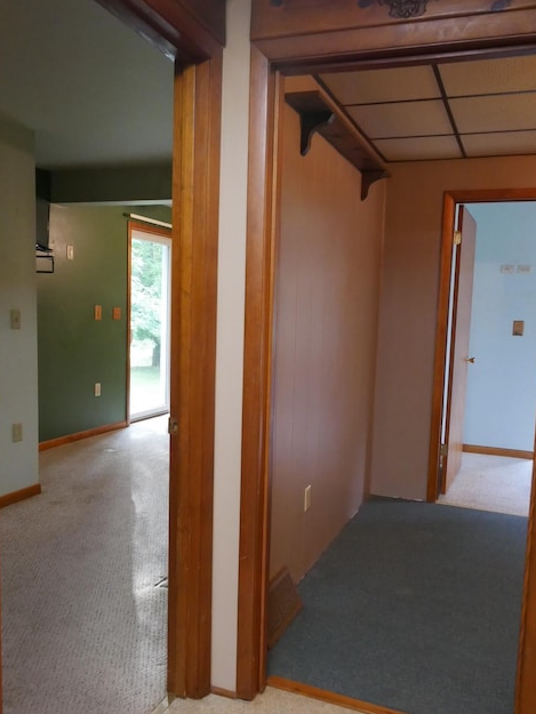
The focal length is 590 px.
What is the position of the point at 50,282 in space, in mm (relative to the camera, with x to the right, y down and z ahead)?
(-1855, -633, 5142)

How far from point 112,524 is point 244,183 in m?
2.40

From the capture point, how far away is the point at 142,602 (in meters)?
2.53

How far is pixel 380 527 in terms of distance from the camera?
3.51m

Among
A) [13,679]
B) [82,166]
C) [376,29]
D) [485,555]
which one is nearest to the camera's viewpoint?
[376,29]

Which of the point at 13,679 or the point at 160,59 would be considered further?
the point at 160,59

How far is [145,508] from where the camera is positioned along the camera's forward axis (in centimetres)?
374

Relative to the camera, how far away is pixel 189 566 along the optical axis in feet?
5.98

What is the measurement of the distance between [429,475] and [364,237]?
5.47ft

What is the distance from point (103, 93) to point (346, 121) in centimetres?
129

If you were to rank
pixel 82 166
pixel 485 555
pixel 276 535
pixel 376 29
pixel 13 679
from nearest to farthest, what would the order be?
pixel 376 29
pixel 13 679
pixel 276 535
pixel 485 555
pixel 82 166

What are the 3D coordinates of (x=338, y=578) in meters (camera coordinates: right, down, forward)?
(0.34, 1.07, 2.81)

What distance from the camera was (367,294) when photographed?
147 inches

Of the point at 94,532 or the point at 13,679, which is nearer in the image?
the point at 13,679

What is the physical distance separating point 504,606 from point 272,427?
1481 mm

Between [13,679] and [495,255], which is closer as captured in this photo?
[13,679]

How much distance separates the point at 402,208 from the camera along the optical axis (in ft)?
13.0

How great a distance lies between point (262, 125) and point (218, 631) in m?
1.58

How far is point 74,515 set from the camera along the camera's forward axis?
3580 mm

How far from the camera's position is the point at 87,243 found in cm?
548

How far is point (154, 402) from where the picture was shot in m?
6.94

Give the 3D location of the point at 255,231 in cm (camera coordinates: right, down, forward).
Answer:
(-4, -37, 176)

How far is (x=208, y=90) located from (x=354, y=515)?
274 centimetres
